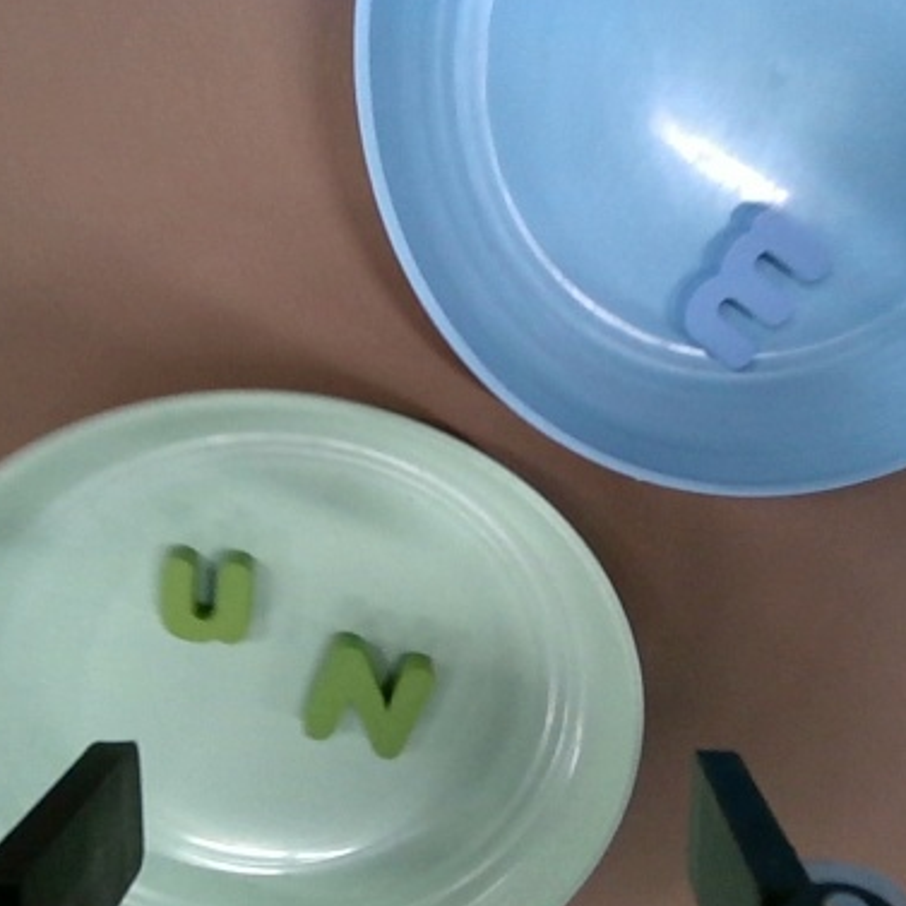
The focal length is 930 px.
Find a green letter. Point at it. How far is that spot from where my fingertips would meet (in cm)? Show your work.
Where the fingertips would meet: pixel (417, 795), depth ~ 16.4 cm
Green letter: pixel (349, 683), depth ~ 24.4 cm
Forward = object depth - fingertip depth = 24.4 - 16.4 = 8.0 cm
Right of the fingertips ~ -2.3 cm
Down from the fingertips ~ 0.1 cm
Straight-line distance = sqrt(forward**2 + right**2 + down**2) = sqrt(8.0**2 + (-2.3)**2 + 0.1**2) = 8.3 cm
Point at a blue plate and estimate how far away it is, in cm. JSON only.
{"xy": [775, 162], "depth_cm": 21.4}
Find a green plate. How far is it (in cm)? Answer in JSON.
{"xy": [332, 875], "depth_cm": 27.4}
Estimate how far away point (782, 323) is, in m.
0.225
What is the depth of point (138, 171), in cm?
20.7
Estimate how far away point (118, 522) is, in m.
0.228
